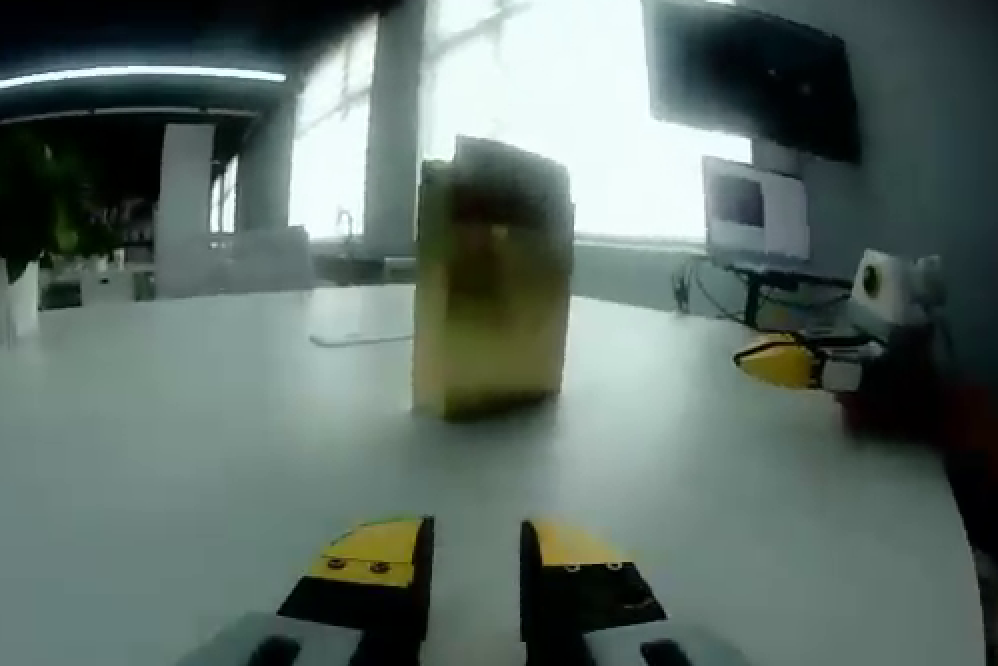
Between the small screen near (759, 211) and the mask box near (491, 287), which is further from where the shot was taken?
small screen

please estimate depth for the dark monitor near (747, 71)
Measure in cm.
67.7

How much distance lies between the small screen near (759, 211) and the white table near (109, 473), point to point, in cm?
117.1

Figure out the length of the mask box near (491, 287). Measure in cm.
18.0

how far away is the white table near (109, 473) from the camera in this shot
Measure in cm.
15.9

